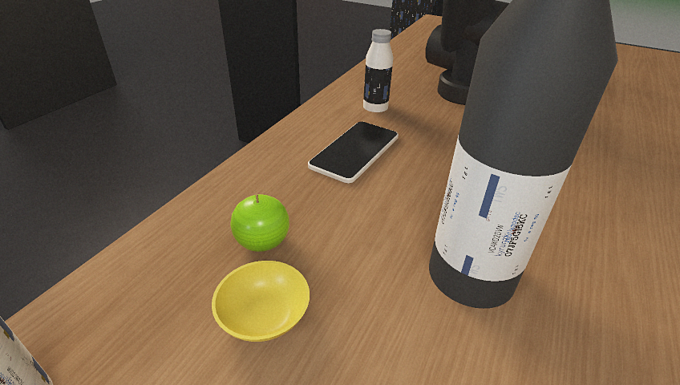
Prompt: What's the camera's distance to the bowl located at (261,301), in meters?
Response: The depth is 0.386 m.

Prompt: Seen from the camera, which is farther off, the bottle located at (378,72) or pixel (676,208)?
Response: I'd go with the bottle located at (378,72).

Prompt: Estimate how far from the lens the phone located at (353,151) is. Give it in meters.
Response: Estimated at 0.589 m.

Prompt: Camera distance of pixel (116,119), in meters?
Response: Somewhere near 2.475 m.

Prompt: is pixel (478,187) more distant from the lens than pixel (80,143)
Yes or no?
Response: no

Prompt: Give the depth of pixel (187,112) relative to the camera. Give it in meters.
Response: Depth: 2.561 m.

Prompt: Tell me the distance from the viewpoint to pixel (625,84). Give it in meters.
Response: 0.828 m or so.

